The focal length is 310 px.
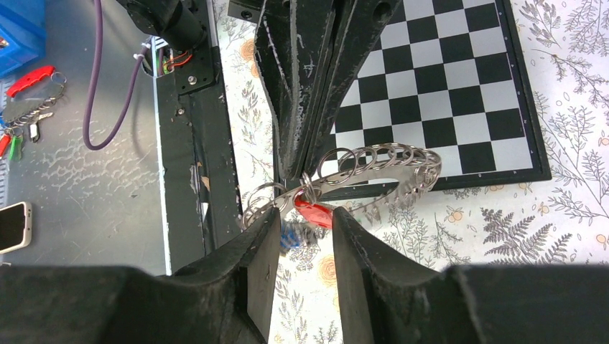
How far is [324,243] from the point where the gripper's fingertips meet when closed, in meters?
0.260

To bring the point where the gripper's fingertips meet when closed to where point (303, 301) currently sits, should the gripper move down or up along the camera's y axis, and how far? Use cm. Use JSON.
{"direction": "down", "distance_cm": 14.1}

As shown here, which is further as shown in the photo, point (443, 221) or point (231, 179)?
point (231, 179)

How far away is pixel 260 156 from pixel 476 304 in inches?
16.86

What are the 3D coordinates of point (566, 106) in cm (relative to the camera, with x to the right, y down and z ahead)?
(30.1, -8.0, 35.6)

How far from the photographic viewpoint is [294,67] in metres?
0.133

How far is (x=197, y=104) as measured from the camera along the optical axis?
497 mm

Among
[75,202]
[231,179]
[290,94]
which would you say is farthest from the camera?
[75,202]

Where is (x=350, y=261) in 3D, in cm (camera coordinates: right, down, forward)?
(1.2, 2.5, 8.9)

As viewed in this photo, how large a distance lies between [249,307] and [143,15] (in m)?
0.465

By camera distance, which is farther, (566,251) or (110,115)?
(110,115)

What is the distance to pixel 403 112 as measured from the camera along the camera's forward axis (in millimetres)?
384

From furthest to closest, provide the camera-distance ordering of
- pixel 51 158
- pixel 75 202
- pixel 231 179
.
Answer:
pixel 51 158, pixel 75 202, pixel 231 179

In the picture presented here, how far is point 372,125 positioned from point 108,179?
43.6 cm

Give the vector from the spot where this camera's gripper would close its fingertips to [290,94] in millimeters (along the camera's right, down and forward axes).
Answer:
(-7, -56, -7)

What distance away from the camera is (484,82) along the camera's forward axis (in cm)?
36.6

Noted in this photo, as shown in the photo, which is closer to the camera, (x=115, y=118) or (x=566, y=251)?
(x=566, y=251)

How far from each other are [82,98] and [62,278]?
68.2cm

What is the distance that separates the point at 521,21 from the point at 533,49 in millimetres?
41

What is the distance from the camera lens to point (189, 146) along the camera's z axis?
48.2 centimetres

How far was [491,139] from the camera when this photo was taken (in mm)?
351

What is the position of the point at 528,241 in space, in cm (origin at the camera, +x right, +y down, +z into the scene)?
(24.4, 7.3, 33.9)

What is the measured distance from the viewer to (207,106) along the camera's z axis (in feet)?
1.612

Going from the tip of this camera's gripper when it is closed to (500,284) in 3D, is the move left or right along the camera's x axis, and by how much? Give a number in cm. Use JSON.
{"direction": "right", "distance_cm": 2.1}

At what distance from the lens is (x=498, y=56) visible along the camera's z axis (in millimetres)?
369

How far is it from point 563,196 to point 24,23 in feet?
3.015

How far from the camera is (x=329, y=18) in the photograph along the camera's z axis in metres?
0.122
